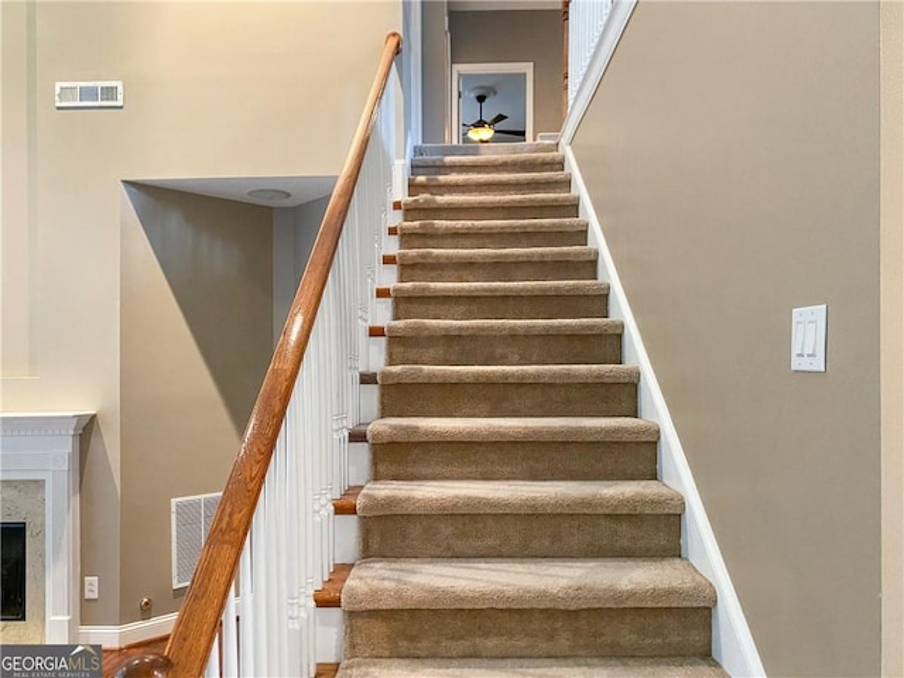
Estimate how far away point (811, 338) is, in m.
1.113
